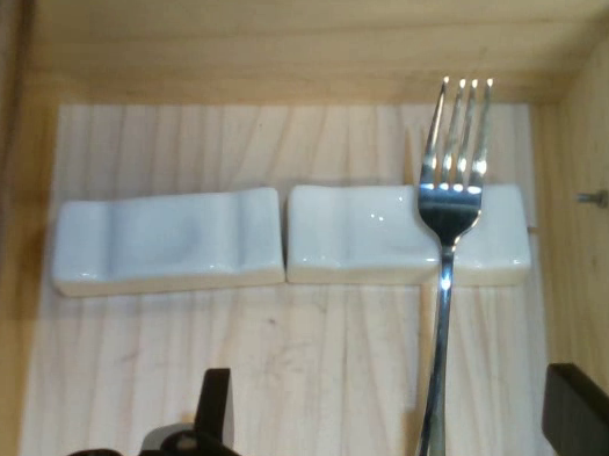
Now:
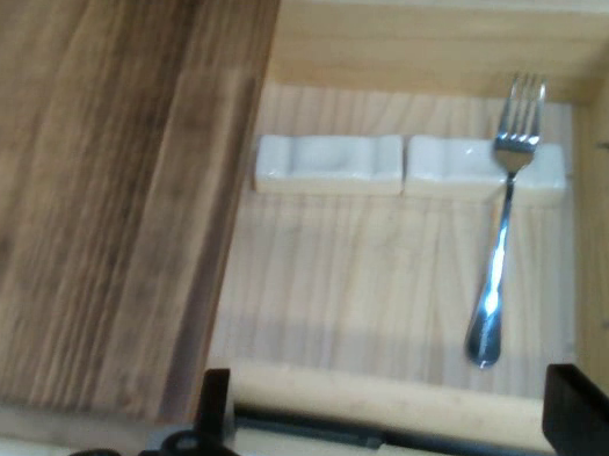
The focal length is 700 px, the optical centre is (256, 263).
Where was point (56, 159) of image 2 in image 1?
out of view
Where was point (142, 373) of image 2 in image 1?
out of view
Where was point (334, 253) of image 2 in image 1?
[191, 389]
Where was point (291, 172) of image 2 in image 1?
[113, 269]
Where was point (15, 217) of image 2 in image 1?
out of view
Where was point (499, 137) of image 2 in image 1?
[423, 188]
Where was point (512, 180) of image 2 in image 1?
[449, 255]
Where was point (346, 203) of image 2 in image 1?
[203, 301]
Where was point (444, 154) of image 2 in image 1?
[343, 220]
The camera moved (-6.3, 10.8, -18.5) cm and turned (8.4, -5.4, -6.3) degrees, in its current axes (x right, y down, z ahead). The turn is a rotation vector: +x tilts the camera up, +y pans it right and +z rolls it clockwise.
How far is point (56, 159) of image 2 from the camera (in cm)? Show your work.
In image 1: out of view, so can't triangulate
Estimated depth ≈ 41.6 cm
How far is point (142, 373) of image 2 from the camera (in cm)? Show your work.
In image 1: out of view, so can't triangulate
Estimated depth ≈ 35.3 cm
